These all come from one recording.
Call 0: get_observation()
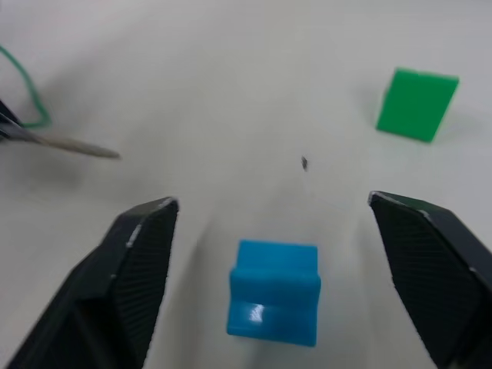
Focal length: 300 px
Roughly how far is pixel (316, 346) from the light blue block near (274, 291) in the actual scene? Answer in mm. Looks like 28 millimetres.
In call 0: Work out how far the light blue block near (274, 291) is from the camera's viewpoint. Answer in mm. About 101 millimetres.
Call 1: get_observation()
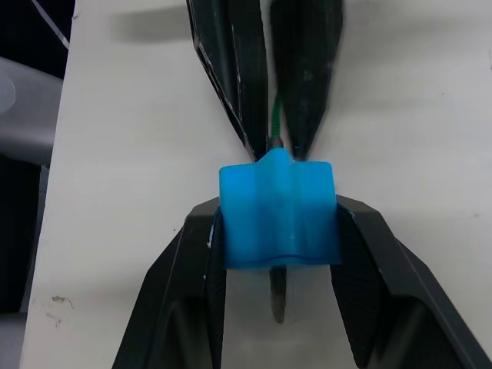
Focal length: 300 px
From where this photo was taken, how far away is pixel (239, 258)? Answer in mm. Pixel (239, 258) sits about 75 millimetres away.
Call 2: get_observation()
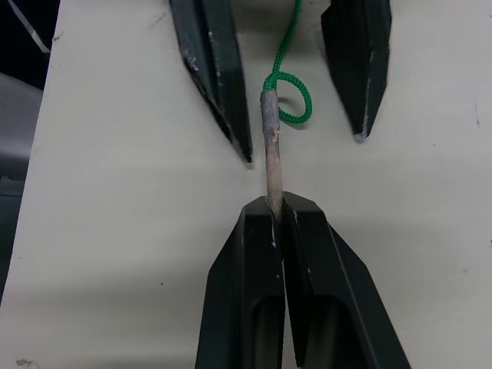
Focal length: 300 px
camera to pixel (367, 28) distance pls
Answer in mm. Roughly 97 millimetres.
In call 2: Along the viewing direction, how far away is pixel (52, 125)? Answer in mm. Estimated at 108 millimetres.
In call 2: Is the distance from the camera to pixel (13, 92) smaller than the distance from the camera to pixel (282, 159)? no
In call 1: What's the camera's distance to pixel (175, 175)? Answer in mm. About 103 millimetres.
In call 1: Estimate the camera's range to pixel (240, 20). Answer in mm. The camera is 85 millimetres from pixel (240, 20).
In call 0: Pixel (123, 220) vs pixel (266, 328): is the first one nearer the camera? yes
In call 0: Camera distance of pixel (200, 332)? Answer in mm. I'd say 111 millimetres.
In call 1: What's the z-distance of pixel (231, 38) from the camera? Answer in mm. Somewhere near 85 millimetres.
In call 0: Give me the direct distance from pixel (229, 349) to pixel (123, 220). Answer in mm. My estimate is 67 millimetres.
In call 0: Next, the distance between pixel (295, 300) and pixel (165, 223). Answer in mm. I get 50 millimetres.
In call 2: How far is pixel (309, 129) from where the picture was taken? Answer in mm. Estimated at 112 millimetres.
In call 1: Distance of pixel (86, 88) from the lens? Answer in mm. I'd say 117 millimetres.
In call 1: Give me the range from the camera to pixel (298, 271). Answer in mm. It's roughly 90 millimetres from the lens.
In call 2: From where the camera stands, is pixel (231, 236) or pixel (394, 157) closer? pixel (231, 236)
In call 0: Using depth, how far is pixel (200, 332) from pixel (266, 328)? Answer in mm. approx 27 millimetres
